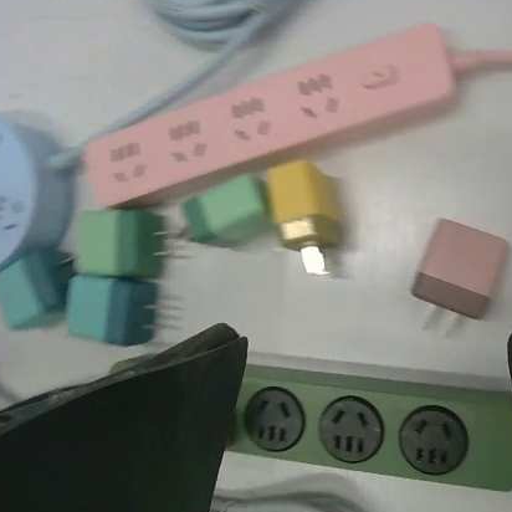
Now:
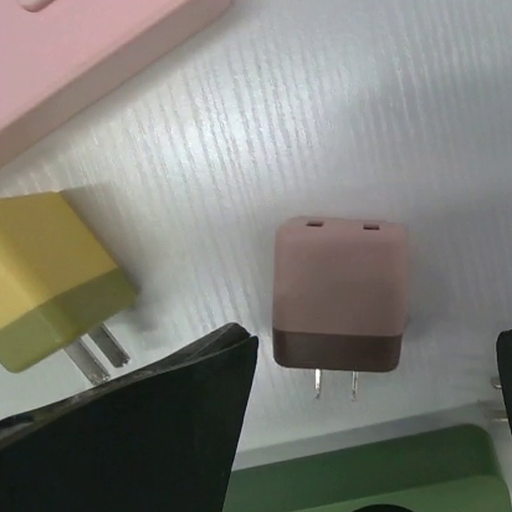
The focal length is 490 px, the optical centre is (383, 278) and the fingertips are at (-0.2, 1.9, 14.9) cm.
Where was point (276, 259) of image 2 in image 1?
[432, 233]
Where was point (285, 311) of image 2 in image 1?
[428, 262]
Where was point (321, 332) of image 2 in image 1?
[444, 280]
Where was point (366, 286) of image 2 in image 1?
[478, 261]
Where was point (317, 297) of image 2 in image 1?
[448, 259]
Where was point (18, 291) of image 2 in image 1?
[306, 203]
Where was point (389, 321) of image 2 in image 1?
[486, 286]
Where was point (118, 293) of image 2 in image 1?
[334, 234]
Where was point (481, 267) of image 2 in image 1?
out of view
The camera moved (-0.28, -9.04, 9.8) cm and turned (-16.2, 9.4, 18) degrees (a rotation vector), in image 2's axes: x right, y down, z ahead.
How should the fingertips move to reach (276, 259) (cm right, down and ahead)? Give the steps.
Match in image 1: (432, 233)
Lens distortion: small
Corrected for the turn = (432, 233) rotated by (16.2, -9.4, -18) degrees = (312, 86)
Parallax in y = 86 − 259 = -173 px
Pixels from centre = 86 − 278 = -192 px
Depth = (focal length × move down − pixels from centre × move ahead) ÷ parallax = (490 × (-9.04) − (-192) × 9.8) ÷ (-173) = (-4429.6 − (-1881.6)) ÷ (-173) = -2548 ÷ (-173) = 14.7 cm
Right of the camera = (x − centre x) × depth ÷ focal length = (276 − 383) × 14.7 ÷ 490 = -3.2 cm
Down from the camera = (y − centre y) × depth ÷ focal length = (259 − 278) × 14.7 ÷ 490 = -0.6 cm
Offset = (right, down, depth) − fingertips = (-3.2, -0.6, 14.7) − (-0.2, 1.9, 14.9) = (-3.0, -2.5, -0.2) cm
Would closing now pinch that exact spot? no
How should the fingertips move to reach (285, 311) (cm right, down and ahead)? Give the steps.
Match in image 1: (428, 262)
Lens distortion: small
Corrected for the turn = (428, 262) rotated by (16.2, -9.4, -18) degrees = (318, 119)
Parallax in y = 119 − 311 = -192 px
Pixels from centre = 119 − 278 = -159 px
Depth = (focal length × move down − pixels from centre × move ahead) ÷ parallax = (490 × (-9.04) − (-159) × 9.8) ÷ (-192) = (-4429.6 − (-1558.2)) ÷ (-192) = -2871.4 ÷ (-192) = 15.0 cm
Right of the camera = (x − centre x) × depth ÷ focal length = (285 − 383) × 15.0 ÷ 490 = -3.0 cm
Down from the camera = (y − centre y) × depth ÷ focal length = (311 − 278) × 15.0 ÷ 490 = 1.0 cm
Offset = (right, down, depth) − fingertips = (-3.0, 1.0, 15.0) − (-0.2, 1.9, 14.9) = (-2.8, -0.9, 0.1) cm
Would closing now pinch that exact spot? maybe
